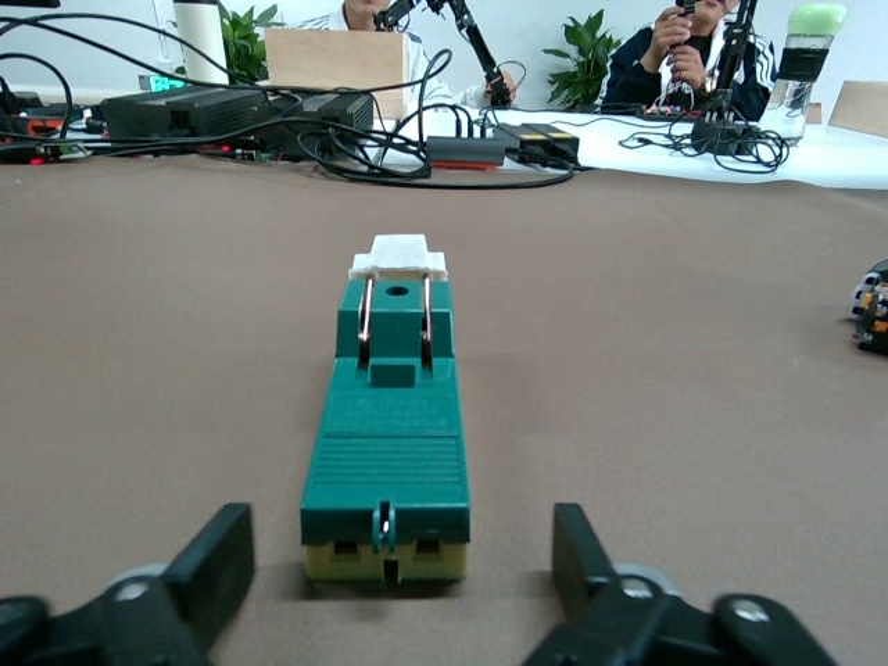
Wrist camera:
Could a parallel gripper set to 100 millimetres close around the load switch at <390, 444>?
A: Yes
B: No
A
